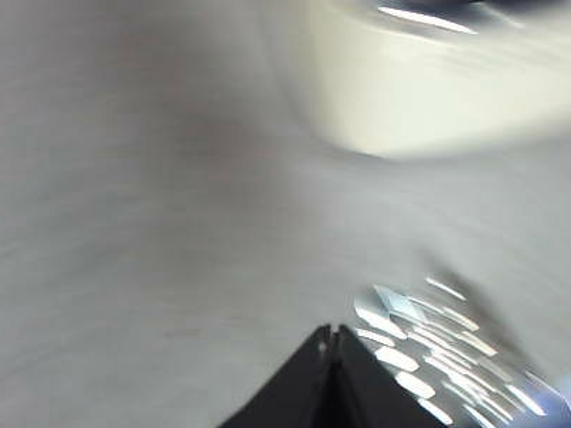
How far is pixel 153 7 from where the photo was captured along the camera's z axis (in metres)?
0.47

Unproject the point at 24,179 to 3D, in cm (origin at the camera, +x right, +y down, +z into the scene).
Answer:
(-16.7, -2.2, 43.0)

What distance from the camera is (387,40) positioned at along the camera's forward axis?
0.30 m

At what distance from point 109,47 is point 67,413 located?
0.24m

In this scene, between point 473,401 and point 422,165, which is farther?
point 422,165

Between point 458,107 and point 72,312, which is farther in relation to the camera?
point 72,312

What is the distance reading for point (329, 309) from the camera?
1.360ft

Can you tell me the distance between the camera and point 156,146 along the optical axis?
1.441 ft

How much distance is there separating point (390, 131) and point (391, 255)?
3.61 inches

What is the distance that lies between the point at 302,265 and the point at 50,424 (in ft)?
0.58

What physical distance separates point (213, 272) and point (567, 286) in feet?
0.78

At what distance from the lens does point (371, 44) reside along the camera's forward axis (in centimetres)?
32.0

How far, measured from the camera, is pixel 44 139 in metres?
0.44

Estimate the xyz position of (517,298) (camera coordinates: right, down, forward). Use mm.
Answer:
(155, 56, 421)

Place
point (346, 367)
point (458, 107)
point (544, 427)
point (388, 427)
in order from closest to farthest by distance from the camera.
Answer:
point (388, 427), point (346, 367), point (458, 107), point (544, 427)

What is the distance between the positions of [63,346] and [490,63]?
29.6cm

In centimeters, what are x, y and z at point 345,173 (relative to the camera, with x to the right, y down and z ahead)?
(4.1, -2.8, 43.9)

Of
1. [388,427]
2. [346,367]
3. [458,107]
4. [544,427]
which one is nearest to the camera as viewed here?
[388,427]

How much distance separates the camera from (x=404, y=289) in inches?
16.52

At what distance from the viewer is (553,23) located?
26.9 centimetres

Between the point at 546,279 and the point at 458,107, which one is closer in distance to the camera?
the point at 458,107

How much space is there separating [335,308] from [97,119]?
0.20m

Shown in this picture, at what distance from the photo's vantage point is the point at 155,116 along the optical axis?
44.5 cm
